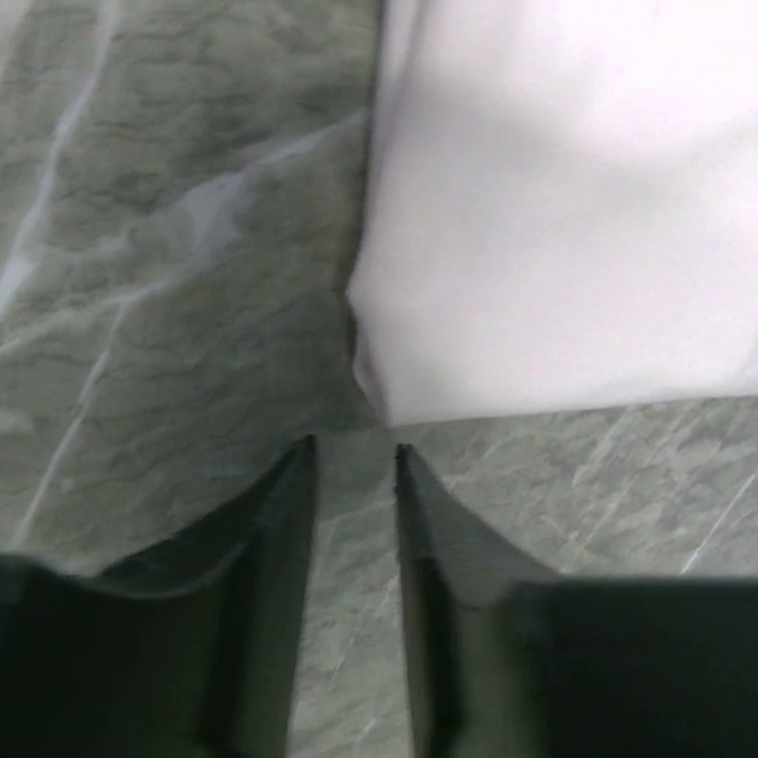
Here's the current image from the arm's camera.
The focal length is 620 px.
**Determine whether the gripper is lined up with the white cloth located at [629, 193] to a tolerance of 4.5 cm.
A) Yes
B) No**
B

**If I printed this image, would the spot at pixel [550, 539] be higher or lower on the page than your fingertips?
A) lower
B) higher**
A

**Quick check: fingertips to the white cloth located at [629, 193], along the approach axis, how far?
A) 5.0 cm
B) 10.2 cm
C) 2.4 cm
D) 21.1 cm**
A

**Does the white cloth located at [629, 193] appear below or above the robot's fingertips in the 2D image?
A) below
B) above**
B

